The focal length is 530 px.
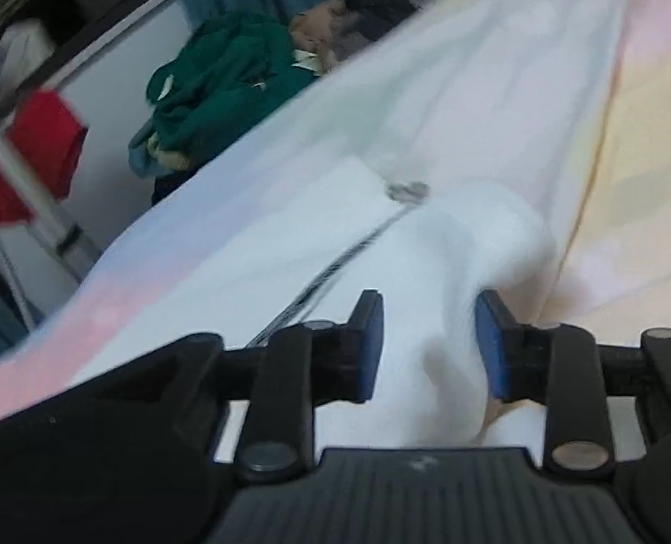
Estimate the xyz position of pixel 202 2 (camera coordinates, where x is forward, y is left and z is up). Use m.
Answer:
(1.389, 0.415, 0.760)

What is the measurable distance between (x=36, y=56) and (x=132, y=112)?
2.452 ft

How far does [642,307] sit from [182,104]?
3.911 ft

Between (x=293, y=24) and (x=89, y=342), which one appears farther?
(x=293, y=24)

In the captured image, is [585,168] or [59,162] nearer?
[585,168]

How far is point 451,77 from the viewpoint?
392mm

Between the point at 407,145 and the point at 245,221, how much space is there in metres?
0.141

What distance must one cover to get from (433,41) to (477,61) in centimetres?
7.5

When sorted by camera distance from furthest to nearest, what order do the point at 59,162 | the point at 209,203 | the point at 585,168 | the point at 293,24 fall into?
the point at 293,24 > the point at 59,162 > the point at 209,203 > the point at 585,168

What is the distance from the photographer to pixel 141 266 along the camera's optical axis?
0.454 meters

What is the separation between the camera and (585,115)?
28.0 cm

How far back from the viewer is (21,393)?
0.454m

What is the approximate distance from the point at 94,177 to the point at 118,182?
0.085 metres

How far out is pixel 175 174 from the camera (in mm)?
1354

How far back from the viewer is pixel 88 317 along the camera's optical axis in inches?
18.09

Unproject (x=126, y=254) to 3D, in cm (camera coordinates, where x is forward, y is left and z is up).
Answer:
(48.4, 19.9, 1.1)

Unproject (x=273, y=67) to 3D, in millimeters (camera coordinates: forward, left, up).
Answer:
(1215, 160, 481)

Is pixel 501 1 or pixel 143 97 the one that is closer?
pixel 501 1

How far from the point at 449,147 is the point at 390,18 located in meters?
0.892

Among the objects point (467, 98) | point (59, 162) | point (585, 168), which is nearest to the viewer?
point (585, 168)

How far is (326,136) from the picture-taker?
1.437 feet

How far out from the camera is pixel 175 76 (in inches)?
48.85

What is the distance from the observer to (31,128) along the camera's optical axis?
3.740 feet
